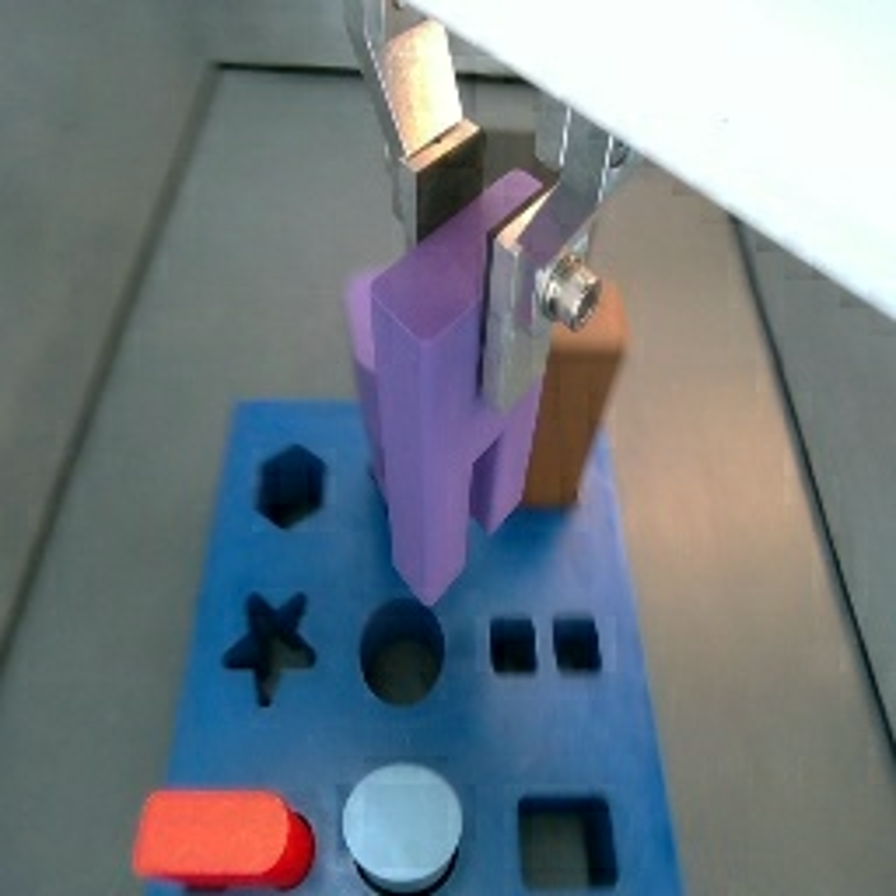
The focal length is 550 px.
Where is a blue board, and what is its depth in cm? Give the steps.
Pixel: (540, 715)
Opposite edges: (194, 649), (638, 649)
Span in pixels = 638 - 194 = 444 px
Actual span ≈ 22.4 cm
Depth = focal length · actual span / span in pixels = 550 · 22.4 / 444 = 27.7 cm
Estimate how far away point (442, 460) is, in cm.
16.1
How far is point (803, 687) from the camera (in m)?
0.320
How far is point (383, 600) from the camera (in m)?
0.286
